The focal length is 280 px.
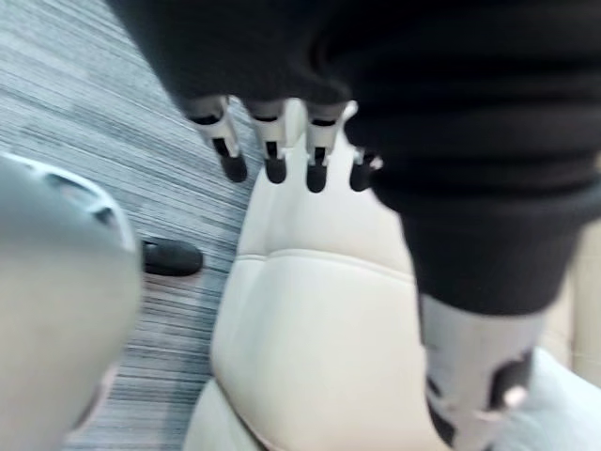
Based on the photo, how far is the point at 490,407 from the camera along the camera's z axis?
7.7 cm

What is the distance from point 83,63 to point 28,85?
0.089 m

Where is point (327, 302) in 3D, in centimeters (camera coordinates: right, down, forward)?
(1.8, 6.5, 27.0)

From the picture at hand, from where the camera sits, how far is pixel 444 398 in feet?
0.269

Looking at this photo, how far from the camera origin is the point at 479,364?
6.9 cm

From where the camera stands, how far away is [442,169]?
54 millimetres

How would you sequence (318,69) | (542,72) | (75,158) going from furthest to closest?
(75,158) → (318,69) → (542,72)

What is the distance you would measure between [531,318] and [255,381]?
0.261 m

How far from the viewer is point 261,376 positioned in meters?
0.267

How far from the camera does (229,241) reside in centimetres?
58.1

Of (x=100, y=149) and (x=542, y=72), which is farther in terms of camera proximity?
(x=100, y=149)

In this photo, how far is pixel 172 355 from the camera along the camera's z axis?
20.59 inches

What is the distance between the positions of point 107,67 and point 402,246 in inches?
22.95

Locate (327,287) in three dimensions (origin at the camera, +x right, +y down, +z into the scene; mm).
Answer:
(19, 52, 273)

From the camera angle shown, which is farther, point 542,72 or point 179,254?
point 179,254

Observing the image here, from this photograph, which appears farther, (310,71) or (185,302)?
(185,302)

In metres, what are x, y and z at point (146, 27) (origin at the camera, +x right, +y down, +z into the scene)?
(-0.035, -0.044, 0.060)

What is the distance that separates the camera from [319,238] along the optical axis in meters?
0.289

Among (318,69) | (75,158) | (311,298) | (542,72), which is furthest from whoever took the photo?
(75,158)

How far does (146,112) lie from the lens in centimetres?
52.2

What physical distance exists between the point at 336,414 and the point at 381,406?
0.160 feet

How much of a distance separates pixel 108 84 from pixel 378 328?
1.947 feet
